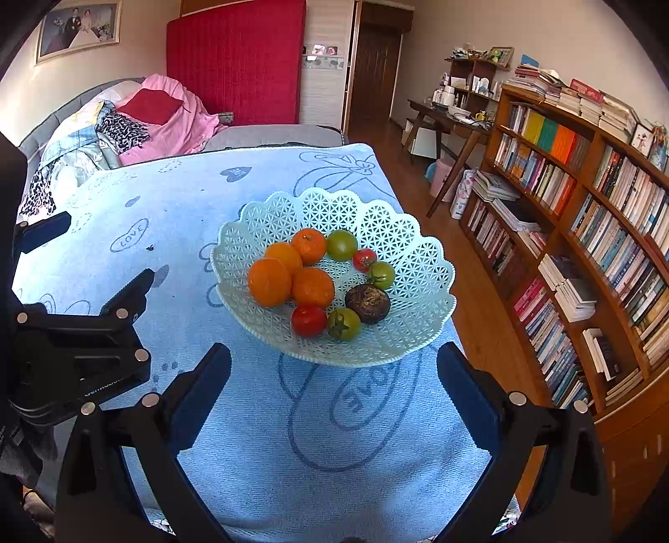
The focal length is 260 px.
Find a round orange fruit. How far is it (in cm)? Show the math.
Location: (268, 280)
Opposite edges: (269, 258), (269, 306)
Apparent size = 306 − 258 = 48 px
True size ≈ 4.0 cm
Distance from the camera = focal length × true size / apparent size = 260 × 4.0 / 48 = 21.7 cm
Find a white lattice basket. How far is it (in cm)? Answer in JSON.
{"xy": [421, 302], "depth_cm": 22.5}
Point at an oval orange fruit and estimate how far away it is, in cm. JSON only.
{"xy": [284, 251], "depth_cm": 23.6}
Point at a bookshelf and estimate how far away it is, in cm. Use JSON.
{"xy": [507, 283], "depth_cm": 124.5}
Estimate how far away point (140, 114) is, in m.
1.11
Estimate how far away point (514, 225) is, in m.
1.17
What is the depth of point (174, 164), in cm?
49.5
